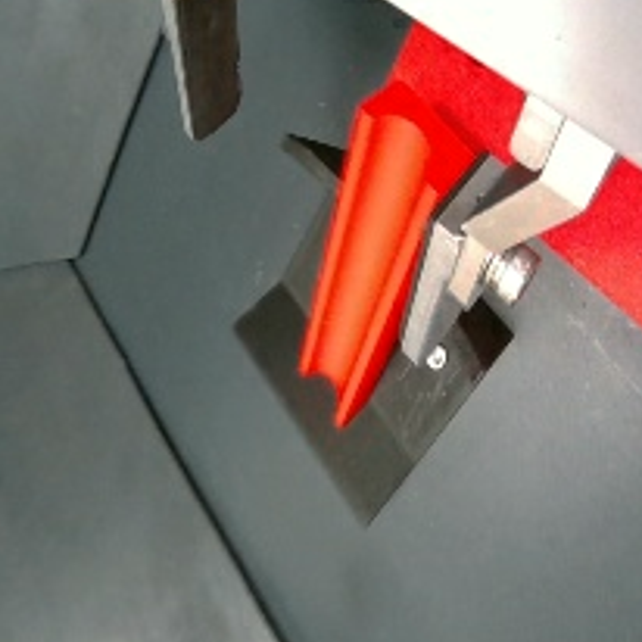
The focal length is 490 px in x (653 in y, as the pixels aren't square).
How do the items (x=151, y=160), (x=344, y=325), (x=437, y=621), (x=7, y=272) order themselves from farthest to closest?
(x=7, y=272) > (x=151, y=160) > (x=437, y=621) > (x=344, y=325)

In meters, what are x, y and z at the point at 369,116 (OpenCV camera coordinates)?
(0.017, -0.053, 0.169)

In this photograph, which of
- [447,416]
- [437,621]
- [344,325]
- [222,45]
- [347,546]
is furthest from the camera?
[347,546]

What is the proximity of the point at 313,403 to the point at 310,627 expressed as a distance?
13.4 cm

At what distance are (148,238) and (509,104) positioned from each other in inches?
11.19

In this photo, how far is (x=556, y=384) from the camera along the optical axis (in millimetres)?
252

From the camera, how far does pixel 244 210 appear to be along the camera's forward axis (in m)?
0.335

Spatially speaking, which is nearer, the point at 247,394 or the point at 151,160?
the point at 247,394

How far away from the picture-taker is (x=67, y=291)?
0.425 m

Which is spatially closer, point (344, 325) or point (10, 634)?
point (344, 325)

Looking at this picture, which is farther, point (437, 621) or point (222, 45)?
point (437, 621)

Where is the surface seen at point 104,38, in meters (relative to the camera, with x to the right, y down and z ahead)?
(-0.162, -0.158, 0.346)

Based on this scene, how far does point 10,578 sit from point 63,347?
0.140 meters

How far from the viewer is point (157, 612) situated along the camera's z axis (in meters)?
0.343

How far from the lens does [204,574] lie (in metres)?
0.353

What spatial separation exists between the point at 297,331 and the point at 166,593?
178 mm

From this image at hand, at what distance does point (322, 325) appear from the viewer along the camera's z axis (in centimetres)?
26.2

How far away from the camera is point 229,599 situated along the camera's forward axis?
13.73 inches

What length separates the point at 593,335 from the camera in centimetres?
24.2

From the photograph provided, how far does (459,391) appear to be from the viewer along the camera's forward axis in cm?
26.8

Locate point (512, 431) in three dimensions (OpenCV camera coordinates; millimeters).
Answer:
(100, 44, 265)

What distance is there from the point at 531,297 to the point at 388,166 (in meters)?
0.113

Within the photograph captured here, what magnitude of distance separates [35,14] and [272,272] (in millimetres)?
227
